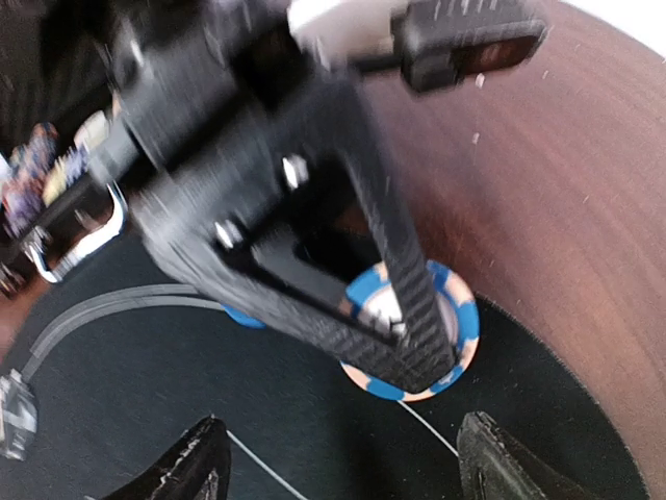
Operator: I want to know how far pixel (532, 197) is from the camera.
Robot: Roughly 15.1 centimetres
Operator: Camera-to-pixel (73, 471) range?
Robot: Roughly 13.7 centimetres
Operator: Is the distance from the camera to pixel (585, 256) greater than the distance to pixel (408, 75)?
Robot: Yes
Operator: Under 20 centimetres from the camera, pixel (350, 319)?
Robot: Yes
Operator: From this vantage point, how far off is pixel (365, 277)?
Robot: Roughly 9.4 centimetres
